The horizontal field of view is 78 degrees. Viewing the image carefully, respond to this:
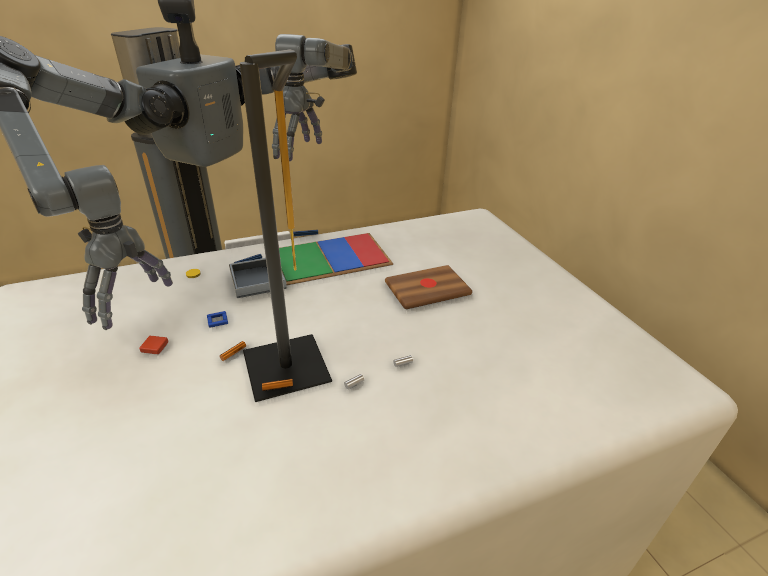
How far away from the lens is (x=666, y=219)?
1.792 m

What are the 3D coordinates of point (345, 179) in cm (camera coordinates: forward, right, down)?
(305.7, -24.9, -70.2)

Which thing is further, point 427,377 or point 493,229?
point 493,229

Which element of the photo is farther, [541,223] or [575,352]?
[541,223]

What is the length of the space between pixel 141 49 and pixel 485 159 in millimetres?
1924

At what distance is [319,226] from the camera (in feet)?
10.409

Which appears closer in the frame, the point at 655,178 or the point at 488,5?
the point at 655,178

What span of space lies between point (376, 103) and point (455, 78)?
53.7 centimetres

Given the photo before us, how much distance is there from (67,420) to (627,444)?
3.449 ft

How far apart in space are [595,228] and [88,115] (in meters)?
2.497

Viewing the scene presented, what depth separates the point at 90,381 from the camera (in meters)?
0.969

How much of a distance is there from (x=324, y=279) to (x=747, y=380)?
1490 mm

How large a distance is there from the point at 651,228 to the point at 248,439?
1.716 metres

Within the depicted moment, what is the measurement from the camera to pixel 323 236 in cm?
149.8

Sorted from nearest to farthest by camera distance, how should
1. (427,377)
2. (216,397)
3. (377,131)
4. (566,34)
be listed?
1. (216,397)
2. (427,377)
3. (566,34)
4. (377,131)

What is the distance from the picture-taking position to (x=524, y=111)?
2.418 m

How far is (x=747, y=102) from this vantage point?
145.9 centimetres

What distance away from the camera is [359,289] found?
126.5 centimetres

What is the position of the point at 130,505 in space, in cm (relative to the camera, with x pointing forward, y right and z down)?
(75.5, -40.5, 34.8)

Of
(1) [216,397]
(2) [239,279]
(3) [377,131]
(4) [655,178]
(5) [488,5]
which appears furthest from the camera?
(3) [377,131]

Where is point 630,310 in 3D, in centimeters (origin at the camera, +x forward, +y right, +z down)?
(203.4, 106.1, 9.7)

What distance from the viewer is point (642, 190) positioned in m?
1.865

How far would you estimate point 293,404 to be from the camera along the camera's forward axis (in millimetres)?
934
